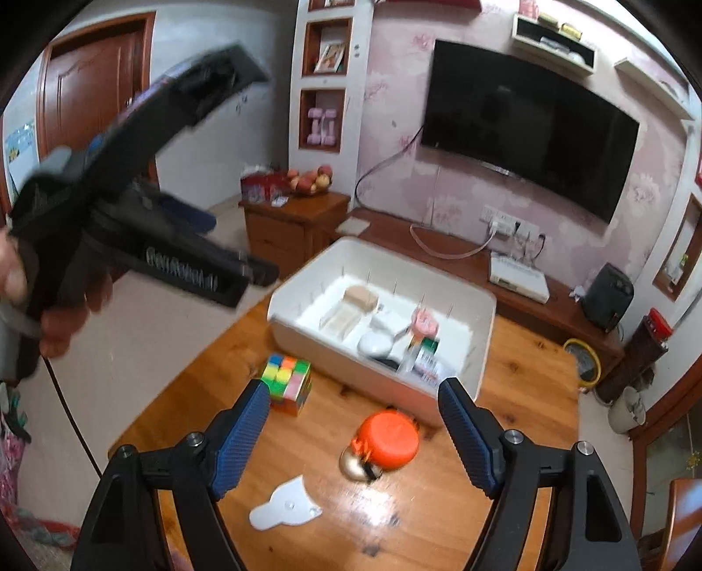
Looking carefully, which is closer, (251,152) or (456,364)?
(456,364)

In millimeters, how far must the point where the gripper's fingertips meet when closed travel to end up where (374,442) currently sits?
187

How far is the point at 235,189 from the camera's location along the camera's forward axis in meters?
2.313

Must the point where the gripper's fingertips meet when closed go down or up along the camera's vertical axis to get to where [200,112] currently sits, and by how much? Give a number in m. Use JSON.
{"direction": "up", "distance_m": 0.113}

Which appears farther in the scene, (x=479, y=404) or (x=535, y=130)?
(x=535, y=130)

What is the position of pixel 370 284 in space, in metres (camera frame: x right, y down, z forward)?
(0.032, -0.054, 0.548)

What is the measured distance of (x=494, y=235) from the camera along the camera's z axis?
1298 millimetres

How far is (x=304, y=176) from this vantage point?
1280mm

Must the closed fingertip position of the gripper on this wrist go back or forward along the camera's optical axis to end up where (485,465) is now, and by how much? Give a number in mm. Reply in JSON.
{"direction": "back", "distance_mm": 64}

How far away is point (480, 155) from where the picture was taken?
1.029 meters

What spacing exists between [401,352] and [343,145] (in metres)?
1.285

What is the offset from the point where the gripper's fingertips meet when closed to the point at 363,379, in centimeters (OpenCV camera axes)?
(1.1, 5.3, 21.7)

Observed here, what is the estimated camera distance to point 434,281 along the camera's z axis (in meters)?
0.476

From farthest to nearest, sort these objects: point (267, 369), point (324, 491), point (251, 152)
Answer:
point (251, 152)
point (267, 369)
point (324, 491)

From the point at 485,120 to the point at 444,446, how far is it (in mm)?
1294

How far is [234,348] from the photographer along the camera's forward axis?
0.410m

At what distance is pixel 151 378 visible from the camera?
0.990 metres

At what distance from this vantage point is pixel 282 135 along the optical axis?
2.447 meters

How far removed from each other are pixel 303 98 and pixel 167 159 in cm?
124.8

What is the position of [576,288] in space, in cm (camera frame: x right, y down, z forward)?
(125.6, -12.9, 115.1)

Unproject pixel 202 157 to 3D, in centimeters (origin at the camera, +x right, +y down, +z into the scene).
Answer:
(-132.4, -133.3, 180.9)

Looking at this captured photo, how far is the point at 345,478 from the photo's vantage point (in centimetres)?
28.7

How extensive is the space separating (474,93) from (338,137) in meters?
0.767

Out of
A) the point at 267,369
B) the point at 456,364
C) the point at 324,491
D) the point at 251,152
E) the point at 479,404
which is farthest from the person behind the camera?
the point at 251,152

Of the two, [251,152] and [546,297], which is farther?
[251,152]

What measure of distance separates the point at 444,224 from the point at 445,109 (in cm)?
64.2

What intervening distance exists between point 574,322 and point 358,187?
1.397 m
